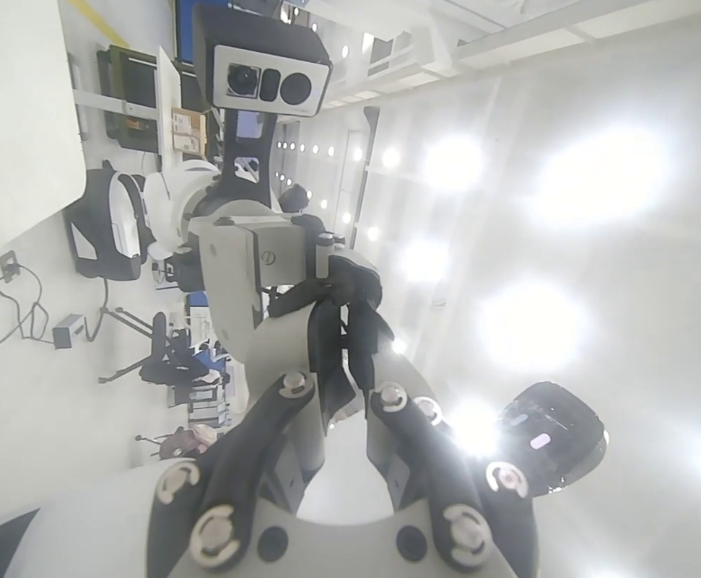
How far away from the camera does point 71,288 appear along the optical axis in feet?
6.974

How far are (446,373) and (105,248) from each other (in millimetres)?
5236

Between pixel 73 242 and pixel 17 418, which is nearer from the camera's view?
pixel 17 418

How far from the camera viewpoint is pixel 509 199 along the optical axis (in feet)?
17.073

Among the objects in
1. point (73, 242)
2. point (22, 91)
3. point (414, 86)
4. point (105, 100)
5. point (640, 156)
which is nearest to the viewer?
point (22, 91)

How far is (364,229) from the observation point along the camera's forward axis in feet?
24.752

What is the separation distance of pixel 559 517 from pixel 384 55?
851.8cm

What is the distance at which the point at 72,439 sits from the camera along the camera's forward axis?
2101mm

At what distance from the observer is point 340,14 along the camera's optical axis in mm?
6335

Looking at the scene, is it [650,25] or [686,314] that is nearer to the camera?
[686,314]

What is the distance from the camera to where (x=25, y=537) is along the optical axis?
0.336 m

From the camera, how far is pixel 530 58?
5.251 m

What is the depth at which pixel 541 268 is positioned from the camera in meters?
4.738

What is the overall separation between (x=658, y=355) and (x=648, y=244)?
1.272 metres

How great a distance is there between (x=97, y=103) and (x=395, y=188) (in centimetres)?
574.9

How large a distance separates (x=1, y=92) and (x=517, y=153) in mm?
5981

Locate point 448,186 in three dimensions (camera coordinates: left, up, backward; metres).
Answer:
(-1.791, 1.820, -6.046)

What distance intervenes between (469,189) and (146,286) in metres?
5.187

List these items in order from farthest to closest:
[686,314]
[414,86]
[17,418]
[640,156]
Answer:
[414,86] > [640,156] > [686,314] > [17,418]

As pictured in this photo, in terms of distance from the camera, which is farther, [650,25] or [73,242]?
[650,25]

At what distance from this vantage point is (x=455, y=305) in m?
5.701

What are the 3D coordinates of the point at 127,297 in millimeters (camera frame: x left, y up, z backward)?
(2247, -112, -3237)

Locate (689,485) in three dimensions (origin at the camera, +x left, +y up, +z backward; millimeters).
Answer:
(-3678, -2154, -3308)
